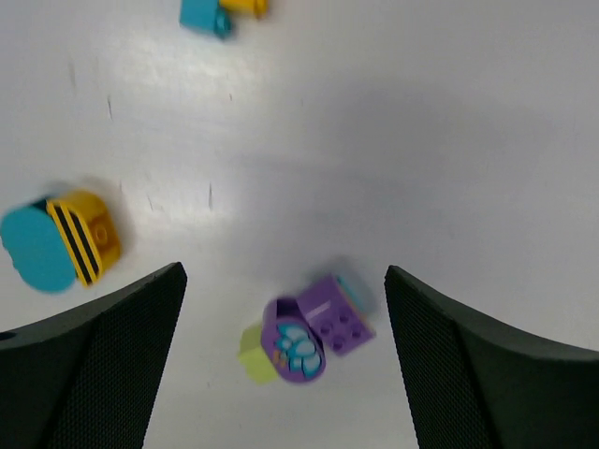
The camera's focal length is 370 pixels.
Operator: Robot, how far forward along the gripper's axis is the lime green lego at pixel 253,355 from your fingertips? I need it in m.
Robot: Close to 0.019m.
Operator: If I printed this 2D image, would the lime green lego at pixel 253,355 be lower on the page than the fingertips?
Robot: Yes.
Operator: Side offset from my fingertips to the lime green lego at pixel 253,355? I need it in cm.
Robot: 2.9cm to the left.
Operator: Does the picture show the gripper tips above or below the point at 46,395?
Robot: In the picture, the gripper tips are above the point at 46,395.
